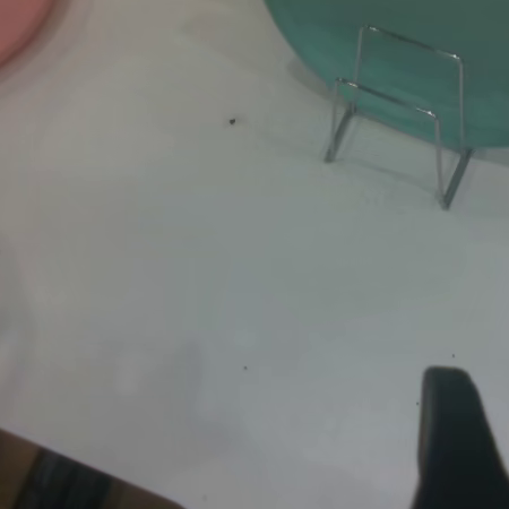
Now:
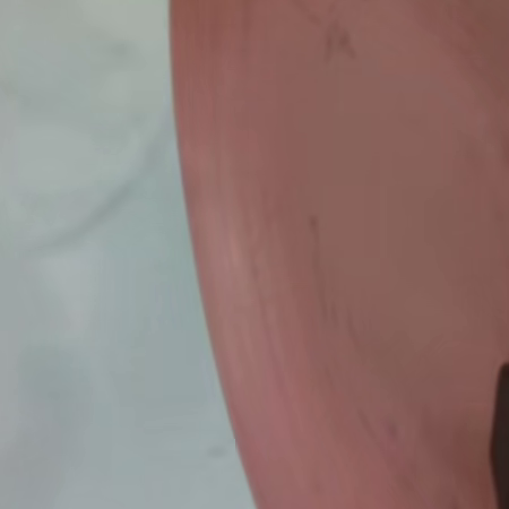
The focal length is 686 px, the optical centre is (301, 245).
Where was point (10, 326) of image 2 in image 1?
[78, 330]
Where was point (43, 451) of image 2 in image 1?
[124, 405]
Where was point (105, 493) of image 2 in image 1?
[174, 420]
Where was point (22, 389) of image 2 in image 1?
[98, 369]
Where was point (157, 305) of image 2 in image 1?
[179, 293]
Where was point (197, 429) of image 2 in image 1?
[226, 364]
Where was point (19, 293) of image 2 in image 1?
[79, 307]
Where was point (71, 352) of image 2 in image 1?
[127, 337]
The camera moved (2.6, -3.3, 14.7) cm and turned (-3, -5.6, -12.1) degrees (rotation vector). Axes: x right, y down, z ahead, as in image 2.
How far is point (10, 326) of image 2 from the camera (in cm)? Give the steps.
In image 1: (78, 330)
Lens distortion: small
With the camera's turn undone = (78, 330) rotated by (3, 5.6, 12.1) degrees = (142, 252)
Parallax in x = 142 - 10 = 132 px
Pixels from centre = 142 - 301 = -159 px
Depth = (focal length * move right - pixels from centre * move ahead) / parallax = (686 * 2.6 - (-159) * 14.7) / 132 = (1783.6 - (-2337.3)) / 132 = 4120.9 / 132 = 31.2 cm
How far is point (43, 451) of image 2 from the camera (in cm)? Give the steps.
In image 1: (124, 405)
Lens distortion: small
With the camera's turn undone = (124, 405) rotated by (3, 5.6, 12.1) degrees = (170, 332)
Parallax in x = 170 - 43 = 127 px
Pixels from centre = 170 - 301 = -131 px
Depth = (focal length * move right - pixels from centre * move ahead) / parallax = (686 * 2.6 - (-131) * 14.7) / 127 = (1783.6 - (-1925.7)) / 127 = 3709.3 / 127 = 29.2 cm
